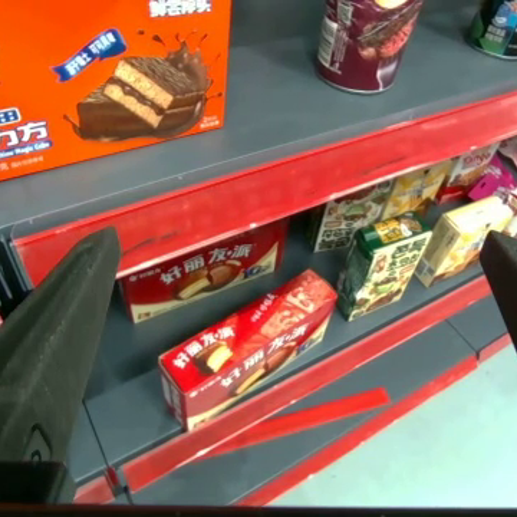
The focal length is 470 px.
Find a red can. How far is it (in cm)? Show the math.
Location: (366, 29)
Opposite edges: (322, 36), (403, 48)
Size in the image = √((403 - 322)² + (48 - 36)²) = 82 px
Actual size ≈ 6.0 cm
Depth = focal length · actual size / size in the image = 470 · 6.0 / 82 = 34.4 cm
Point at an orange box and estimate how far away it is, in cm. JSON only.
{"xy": [29, 86], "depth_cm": 23.4}
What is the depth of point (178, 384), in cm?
52.0
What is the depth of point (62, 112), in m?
0.25
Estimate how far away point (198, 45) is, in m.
0.27
